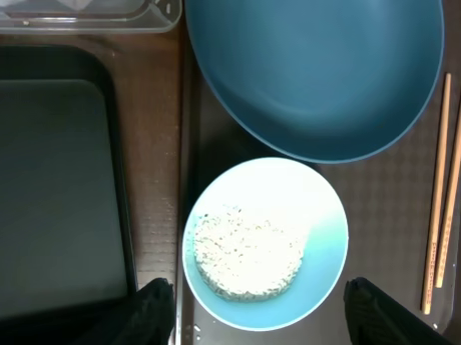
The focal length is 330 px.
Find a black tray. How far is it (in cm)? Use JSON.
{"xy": [4, 85], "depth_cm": 20.7}
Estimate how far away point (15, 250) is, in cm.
21.5
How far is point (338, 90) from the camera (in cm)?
28.2
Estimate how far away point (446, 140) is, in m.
0.324
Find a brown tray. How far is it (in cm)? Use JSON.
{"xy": [391, 176], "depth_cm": 30.7}
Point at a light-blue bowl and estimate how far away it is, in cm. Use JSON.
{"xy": [271, 184], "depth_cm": 25.6}
